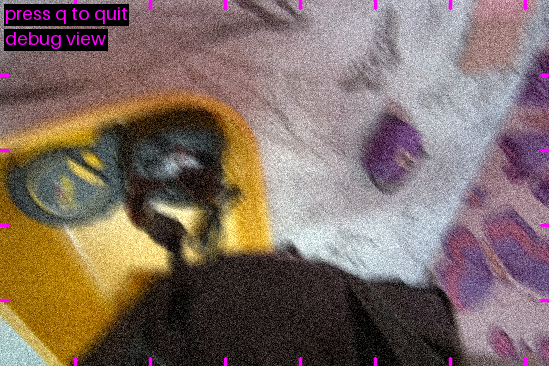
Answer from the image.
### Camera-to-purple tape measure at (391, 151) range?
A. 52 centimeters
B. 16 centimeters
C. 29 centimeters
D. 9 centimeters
C. 29 centimeters

